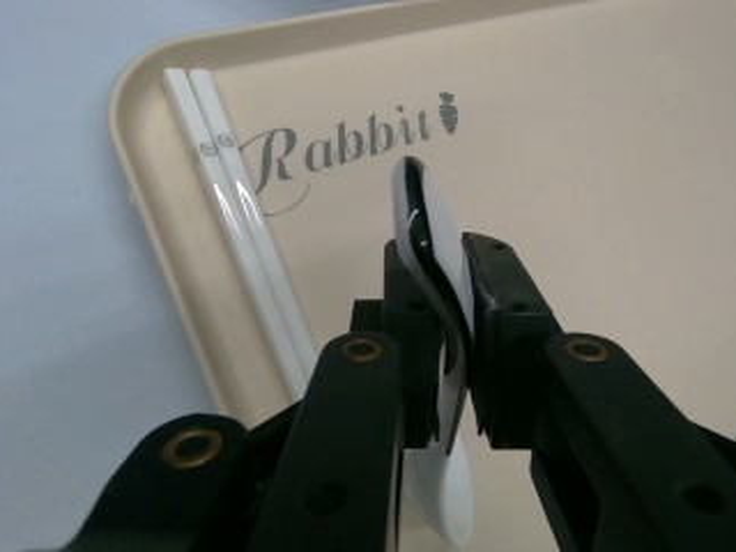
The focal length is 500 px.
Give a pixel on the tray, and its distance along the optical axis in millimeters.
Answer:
[661, 173], 231 millimeters

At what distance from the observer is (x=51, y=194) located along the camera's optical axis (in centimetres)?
16.9

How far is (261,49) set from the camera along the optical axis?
7.59 inches

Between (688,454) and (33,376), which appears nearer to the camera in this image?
(688,454)

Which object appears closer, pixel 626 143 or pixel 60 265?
pixel 60 265

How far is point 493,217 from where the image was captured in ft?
0.66

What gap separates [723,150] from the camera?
0.807ft

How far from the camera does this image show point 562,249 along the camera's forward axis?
0.20 m

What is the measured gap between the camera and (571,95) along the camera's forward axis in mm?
230

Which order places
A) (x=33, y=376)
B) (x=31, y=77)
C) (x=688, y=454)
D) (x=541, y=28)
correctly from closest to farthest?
(x=688, y=454), (x=33, y=376), (x=31, y=77), (x=541, y=28)

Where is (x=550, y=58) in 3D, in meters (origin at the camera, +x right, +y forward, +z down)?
(0.088, 0.233, -0.105)

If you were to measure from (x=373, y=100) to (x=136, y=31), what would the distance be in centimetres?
9.1

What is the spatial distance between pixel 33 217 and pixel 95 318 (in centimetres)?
3.8

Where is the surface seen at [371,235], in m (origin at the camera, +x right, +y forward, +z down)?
(0.002, 0.187, -0.015)

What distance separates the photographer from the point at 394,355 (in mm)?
73

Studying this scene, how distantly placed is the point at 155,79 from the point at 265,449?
157mm

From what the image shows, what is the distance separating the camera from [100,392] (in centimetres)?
15.6

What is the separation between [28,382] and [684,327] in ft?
0.80
